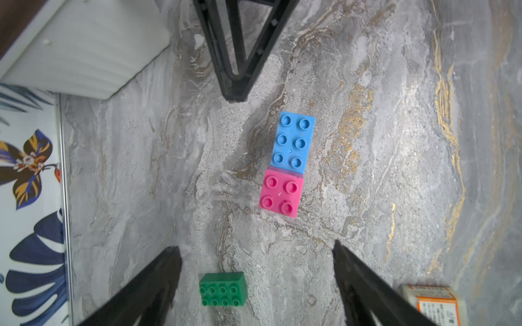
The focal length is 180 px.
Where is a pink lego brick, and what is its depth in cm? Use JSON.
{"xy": [281, 189], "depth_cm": 14.4}
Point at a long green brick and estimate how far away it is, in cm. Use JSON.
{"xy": [221, 287], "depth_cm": 24.9}
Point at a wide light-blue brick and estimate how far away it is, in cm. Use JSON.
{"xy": [296, 125], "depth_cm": 15.6}
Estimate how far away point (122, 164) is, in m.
0.312
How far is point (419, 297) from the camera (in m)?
0.193
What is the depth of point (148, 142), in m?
0.295
